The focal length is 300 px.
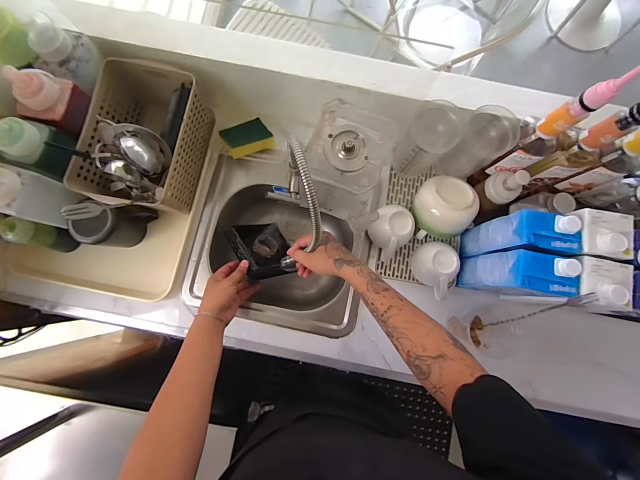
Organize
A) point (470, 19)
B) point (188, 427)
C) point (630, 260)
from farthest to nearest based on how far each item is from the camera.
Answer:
point (470, 19) > point (630, 260) > point (188, 427)

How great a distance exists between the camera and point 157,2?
1.086 meters

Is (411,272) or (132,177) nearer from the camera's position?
(132,177)

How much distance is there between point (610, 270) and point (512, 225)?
141mm

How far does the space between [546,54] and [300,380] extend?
6.852 ft

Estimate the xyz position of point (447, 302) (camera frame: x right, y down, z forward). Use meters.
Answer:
(0.267, 0.132, 0.621)

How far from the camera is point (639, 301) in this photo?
1.449ft

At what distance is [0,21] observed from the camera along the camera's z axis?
0.457m

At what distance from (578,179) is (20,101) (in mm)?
965

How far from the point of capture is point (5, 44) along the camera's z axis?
47.7cm

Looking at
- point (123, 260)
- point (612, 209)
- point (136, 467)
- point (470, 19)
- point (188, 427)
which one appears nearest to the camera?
point (136, 467)

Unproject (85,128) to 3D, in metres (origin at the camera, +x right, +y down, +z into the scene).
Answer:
(-0.419, -0.200, 0.529)

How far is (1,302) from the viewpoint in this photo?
23.78 inches

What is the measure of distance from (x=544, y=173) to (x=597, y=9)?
1668 mm

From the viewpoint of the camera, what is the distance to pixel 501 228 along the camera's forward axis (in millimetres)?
509

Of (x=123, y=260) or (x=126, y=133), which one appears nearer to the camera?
(x=126, y=133)

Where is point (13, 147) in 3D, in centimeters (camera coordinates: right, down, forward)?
(-46.5, -14.1, 44.8)

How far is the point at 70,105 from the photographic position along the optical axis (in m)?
0.499

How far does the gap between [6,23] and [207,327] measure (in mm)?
571

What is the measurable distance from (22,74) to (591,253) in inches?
35.29

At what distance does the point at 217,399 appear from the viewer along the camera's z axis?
665 millimetres

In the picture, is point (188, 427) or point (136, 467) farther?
point (188, 427)

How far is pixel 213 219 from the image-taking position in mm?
654
